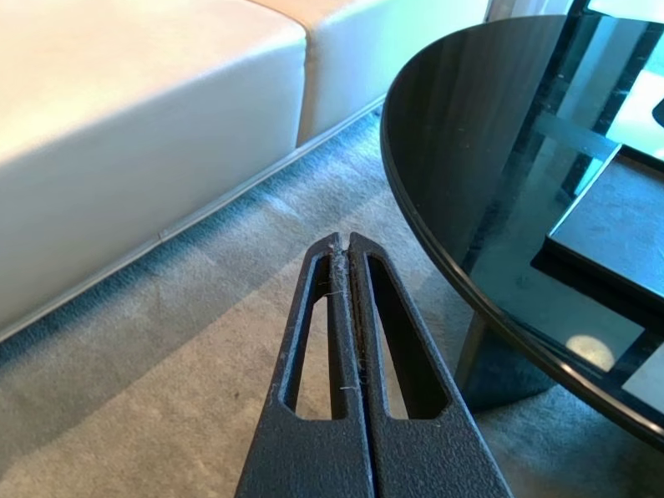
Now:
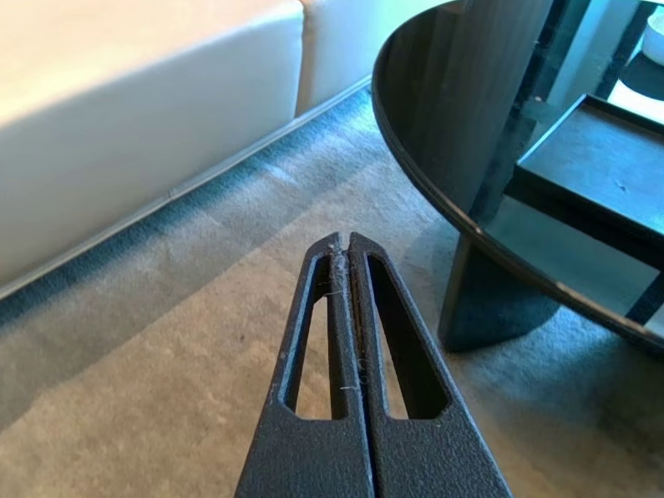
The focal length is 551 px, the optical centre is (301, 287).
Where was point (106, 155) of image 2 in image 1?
[86, 203]
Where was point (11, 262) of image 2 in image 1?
out of view
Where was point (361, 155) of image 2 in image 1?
[367, 184]
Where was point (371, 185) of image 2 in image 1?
[377, 217]
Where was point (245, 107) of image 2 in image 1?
[242, 141]
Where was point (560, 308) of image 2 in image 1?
hidden
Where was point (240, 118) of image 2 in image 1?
[237, 152]
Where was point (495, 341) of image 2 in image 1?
[512, 399]
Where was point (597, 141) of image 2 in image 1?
[636, 201]
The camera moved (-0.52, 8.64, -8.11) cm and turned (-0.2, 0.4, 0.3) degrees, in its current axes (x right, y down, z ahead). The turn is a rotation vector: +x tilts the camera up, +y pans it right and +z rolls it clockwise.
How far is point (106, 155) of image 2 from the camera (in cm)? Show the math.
Match in image 1: (86, 203)
Lens distortion: small
Without the rotation = (86, 203) rotated by (0.2, -0.4, -0.3) degrees = (81, 202)
Parallax in y = 202 − 155 = 47 px
Pixels from centre = 202 − 287 = -85 px
Depth = (focal length × move down − pixels from centre × move ahead) ÷ parallax = (551 × 8.64 − (-85) × (-8.11)) ÷ 47 = (4760.64 − 689.35) ÷ 47 = 4071.29 ÷ 47 = 86.6 cm
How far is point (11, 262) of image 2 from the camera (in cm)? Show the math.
Match in image 1: out of view, so can't triangulate
Depth by eye ≈ 82.7 cm
